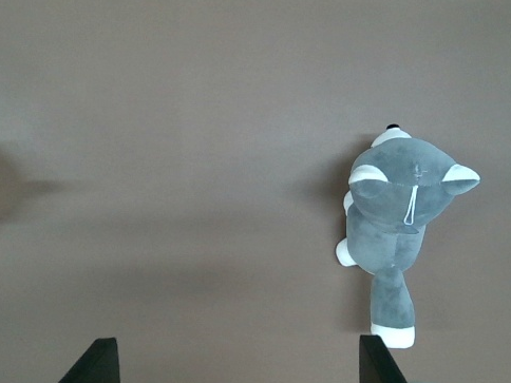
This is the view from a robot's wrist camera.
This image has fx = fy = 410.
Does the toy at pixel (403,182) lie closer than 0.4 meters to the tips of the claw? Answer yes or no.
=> yes
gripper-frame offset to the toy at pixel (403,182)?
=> 0.160 meters to the right, 0.040 meters up, 0.277 meters forward
